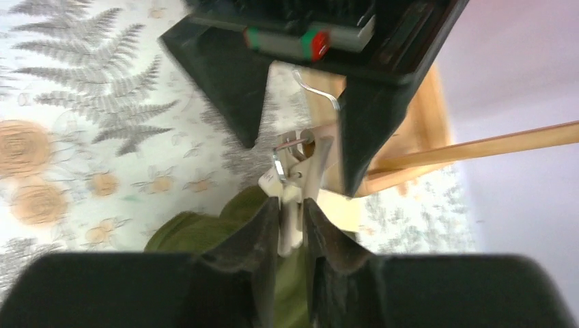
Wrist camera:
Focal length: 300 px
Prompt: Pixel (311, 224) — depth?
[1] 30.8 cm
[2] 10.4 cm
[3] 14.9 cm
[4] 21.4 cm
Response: [2] 10.4 cm

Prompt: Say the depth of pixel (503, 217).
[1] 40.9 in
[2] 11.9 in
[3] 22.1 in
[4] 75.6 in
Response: [3] 22.1 in

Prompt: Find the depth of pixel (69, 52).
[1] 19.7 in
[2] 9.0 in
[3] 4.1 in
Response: [2] 9.0 in

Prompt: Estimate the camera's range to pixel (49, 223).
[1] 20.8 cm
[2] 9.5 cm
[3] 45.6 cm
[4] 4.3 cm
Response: [1] 20.8 cm

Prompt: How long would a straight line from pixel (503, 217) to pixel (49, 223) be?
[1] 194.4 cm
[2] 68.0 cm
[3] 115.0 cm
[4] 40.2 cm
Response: [2] 68.0 cm

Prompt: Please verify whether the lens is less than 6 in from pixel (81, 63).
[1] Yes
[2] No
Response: [2] No

